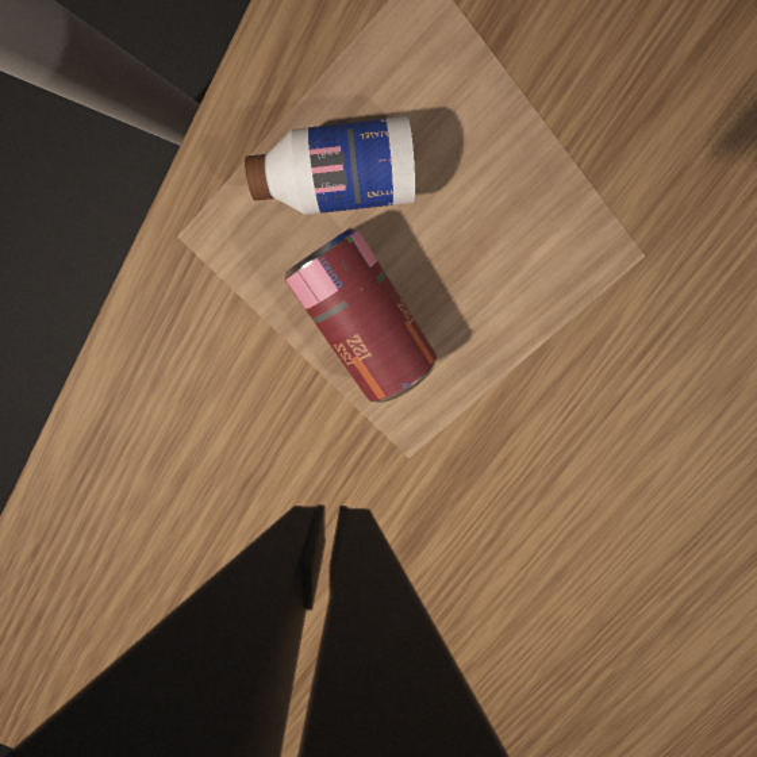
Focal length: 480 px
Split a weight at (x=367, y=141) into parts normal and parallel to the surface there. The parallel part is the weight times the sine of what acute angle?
26 degrees

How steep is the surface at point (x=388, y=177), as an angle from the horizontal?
24 degrees

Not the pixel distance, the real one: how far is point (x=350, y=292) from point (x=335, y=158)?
87 mm

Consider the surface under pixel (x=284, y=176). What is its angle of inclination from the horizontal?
35 degrees

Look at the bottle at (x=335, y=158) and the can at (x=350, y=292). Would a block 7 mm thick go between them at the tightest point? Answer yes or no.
Yes

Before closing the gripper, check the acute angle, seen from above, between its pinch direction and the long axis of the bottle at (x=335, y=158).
8 degrees

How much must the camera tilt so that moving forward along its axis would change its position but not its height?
72 degrees

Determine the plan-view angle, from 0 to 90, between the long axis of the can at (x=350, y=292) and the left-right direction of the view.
57 degrees

